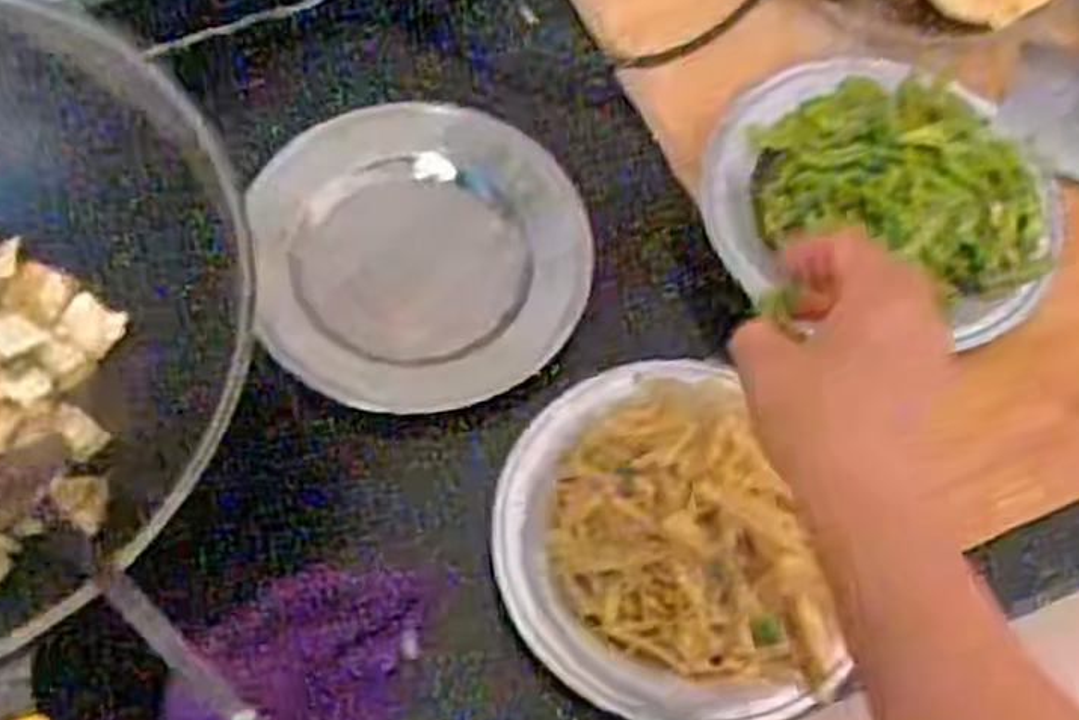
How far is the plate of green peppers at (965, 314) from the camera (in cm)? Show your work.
Edges: (697, 203), (1061, 203)
Real size ≈ 22.3 cm
Size in the image = 1061 - 697 = 364 px
Focal length ≈ 1180 px
Depth = focal length · real size / size in the image = 1180 · 22.3 / 364 = 72.3 cm
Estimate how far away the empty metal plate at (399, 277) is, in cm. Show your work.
Edges: (254, 253), (595, 253)
Real size ≈ 20.7 cm
Size in the image = 595 - 254 = 341 px
Depth = focal length · real size / size in the image = 1180 · 20.7 / 341 = 71.6 cm
